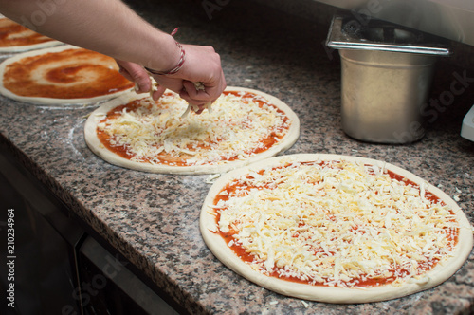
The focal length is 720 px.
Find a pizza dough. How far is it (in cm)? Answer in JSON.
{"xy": [192, 133], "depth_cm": 106.9}
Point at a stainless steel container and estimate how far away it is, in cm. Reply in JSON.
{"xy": [383, 80], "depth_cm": 97.0}
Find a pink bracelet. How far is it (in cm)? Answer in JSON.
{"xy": [178, 64], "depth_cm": 95.2}
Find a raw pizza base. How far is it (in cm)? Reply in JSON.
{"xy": [194, 168], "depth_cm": 98.7}
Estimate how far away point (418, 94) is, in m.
0.978
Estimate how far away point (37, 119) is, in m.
1.151
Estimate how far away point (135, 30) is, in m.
0.893
